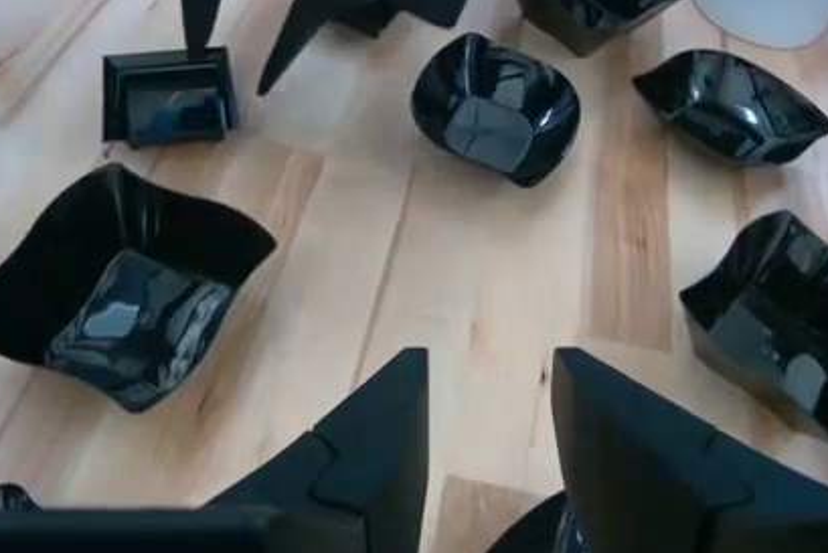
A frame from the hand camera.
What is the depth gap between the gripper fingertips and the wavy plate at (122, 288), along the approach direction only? 16.1 cm
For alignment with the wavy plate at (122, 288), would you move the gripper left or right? Left
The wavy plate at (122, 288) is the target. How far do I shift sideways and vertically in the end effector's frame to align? Left 14.4 cm, down 4.7 cm
